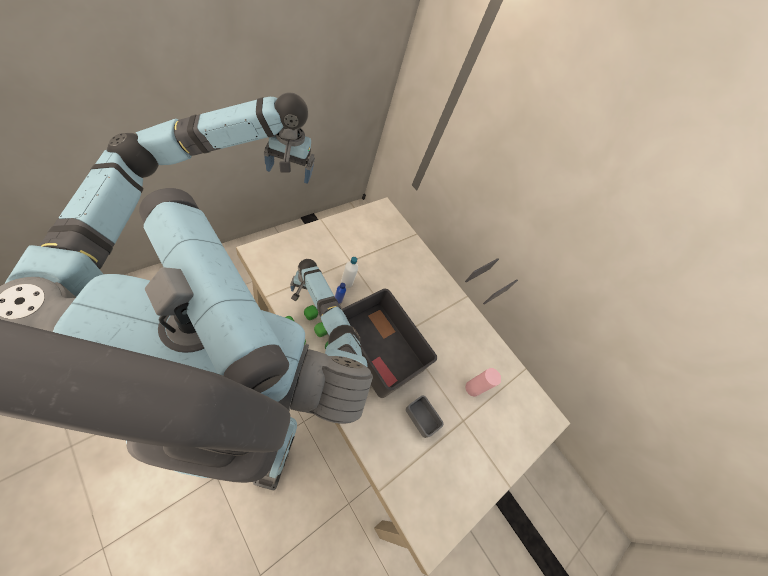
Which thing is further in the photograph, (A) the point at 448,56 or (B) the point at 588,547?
(B) the point at 588,547

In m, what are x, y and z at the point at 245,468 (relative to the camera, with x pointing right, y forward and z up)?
(-0.359, 0.900, -0.467)

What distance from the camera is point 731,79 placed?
3.598 ft

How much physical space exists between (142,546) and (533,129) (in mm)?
2658

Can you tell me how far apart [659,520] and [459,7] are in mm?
2929

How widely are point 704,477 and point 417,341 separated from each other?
1.53m

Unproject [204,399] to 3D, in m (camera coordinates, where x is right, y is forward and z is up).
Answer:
(-0.121, 0.234, -0.075)

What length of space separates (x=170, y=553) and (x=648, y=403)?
239.3 cm

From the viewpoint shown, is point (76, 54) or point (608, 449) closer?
point (76, 54)

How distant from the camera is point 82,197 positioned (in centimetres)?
72.2

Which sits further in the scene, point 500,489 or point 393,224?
point 393,224

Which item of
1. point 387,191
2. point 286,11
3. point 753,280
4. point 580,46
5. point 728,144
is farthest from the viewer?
point 387,191

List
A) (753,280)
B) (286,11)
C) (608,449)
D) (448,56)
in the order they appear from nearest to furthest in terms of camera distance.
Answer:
(753,280), (286,11), (448,56), (608,449)

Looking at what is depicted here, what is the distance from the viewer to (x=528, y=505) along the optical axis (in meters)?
2.12

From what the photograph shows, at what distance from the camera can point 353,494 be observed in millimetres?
1911

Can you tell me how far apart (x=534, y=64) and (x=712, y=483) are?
2098mm

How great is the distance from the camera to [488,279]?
2264 millimetres

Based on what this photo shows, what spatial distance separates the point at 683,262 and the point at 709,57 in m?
0.71

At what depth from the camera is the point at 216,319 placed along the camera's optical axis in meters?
0.48

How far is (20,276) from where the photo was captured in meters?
0.62

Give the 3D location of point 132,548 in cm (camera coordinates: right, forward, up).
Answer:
(-114.4, 158.0, -118.5)

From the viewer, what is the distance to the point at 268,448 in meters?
0.32

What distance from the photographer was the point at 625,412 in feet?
6.06
